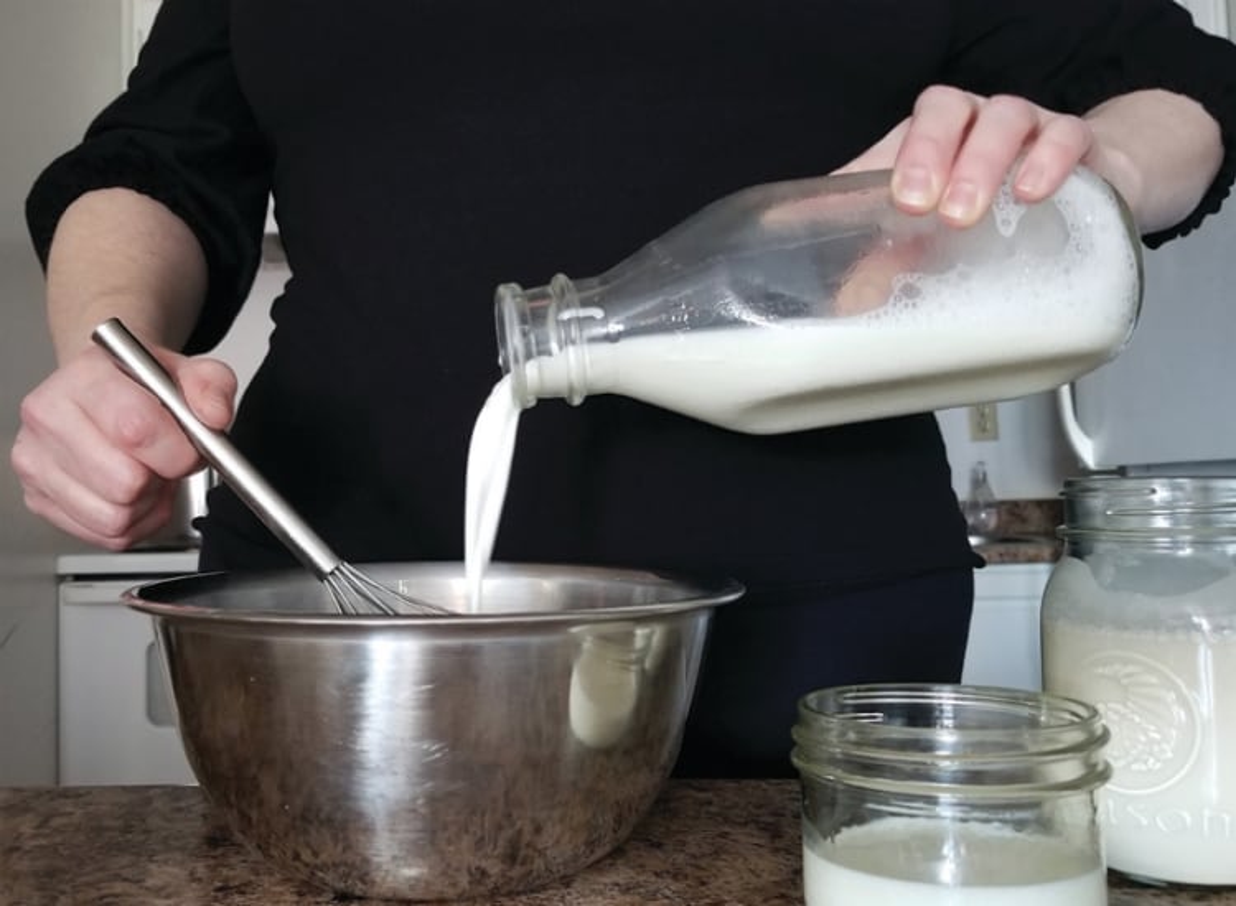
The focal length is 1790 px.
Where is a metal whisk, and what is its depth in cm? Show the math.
Position in the image: (257, 490)
Edges: (96, 328), (426, 615)
Size in the image = sqrt((426 - 96)^2 + (615 - 328)^2) = 437 px
Real size ≈ 17.1 cm
Distance = focal length * real size / size in the image = 1790 * 17.1 / 437 = 70.0 cm
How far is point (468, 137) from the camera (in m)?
0.837
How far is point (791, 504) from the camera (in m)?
0.824
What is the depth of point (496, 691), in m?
0.581
